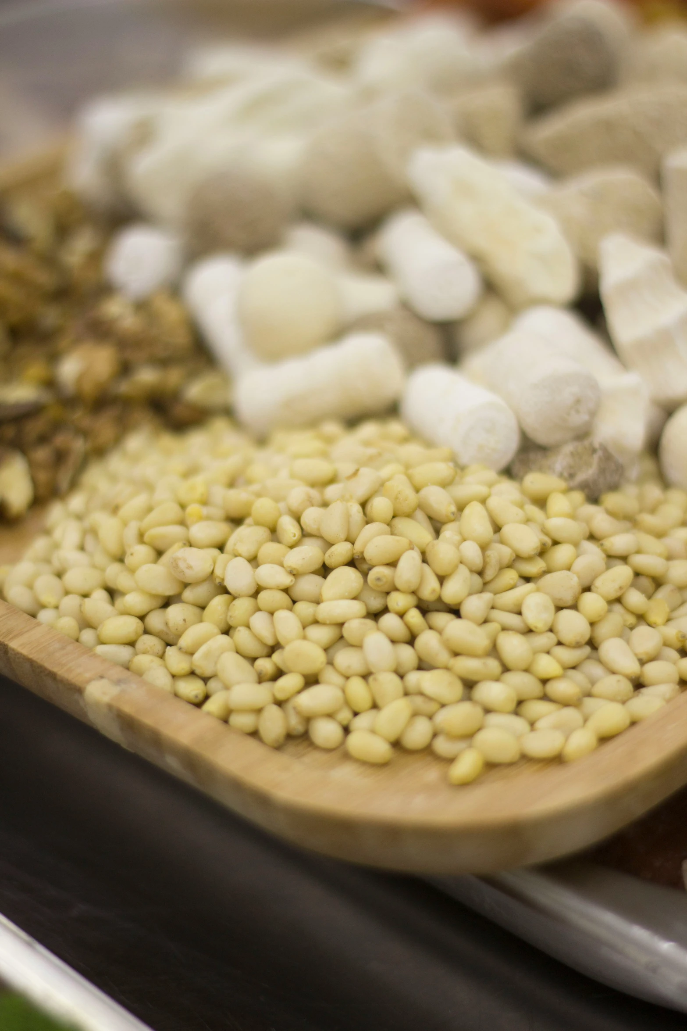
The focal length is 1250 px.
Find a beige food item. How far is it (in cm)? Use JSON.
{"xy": [494, 225], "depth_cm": 32.0}
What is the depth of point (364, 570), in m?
0.26
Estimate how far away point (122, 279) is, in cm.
36.1
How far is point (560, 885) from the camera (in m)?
0.24
